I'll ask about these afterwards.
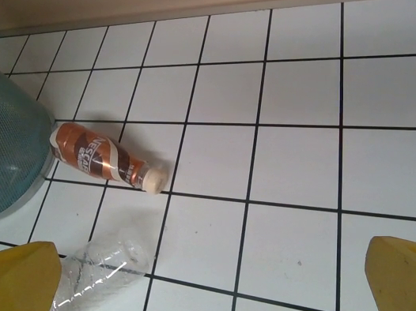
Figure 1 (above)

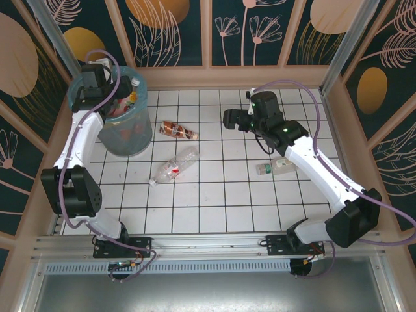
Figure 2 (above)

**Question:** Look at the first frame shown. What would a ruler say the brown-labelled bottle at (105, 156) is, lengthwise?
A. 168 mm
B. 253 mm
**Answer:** A

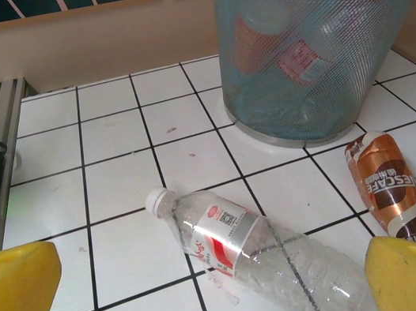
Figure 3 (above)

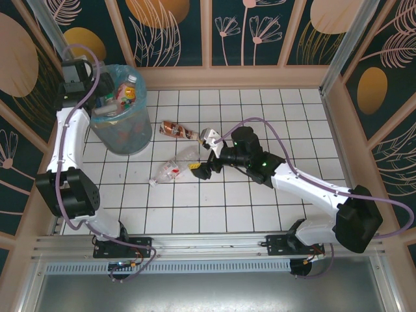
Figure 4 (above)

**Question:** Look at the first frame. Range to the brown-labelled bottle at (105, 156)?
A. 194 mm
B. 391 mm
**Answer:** B

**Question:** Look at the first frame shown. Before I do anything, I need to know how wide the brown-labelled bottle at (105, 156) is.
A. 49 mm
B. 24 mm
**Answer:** A

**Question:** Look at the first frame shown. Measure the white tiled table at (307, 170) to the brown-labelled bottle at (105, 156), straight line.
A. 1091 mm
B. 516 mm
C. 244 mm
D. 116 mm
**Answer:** C

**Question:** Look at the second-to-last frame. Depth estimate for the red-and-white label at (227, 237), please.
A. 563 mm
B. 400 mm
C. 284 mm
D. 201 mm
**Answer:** C

